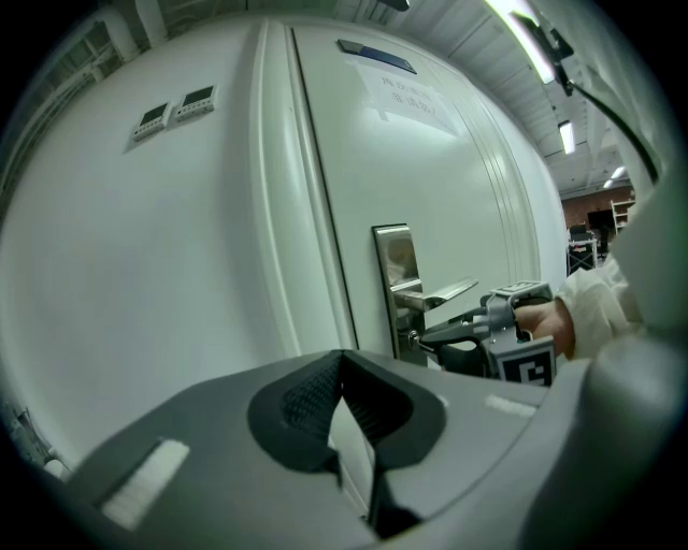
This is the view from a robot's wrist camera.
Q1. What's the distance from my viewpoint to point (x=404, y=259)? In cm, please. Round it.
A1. 25 centimeters.

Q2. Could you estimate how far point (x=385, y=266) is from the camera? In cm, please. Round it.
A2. 24 centimeters.

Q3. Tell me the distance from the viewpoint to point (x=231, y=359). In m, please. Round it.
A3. 0.19 meters.

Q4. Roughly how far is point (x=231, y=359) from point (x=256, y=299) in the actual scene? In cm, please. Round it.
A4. 10 centimeters.

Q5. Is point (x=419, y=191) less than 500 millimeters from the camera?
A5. Yes.

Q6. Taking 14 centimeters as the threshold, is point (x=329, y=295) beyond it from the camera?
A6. Yes.

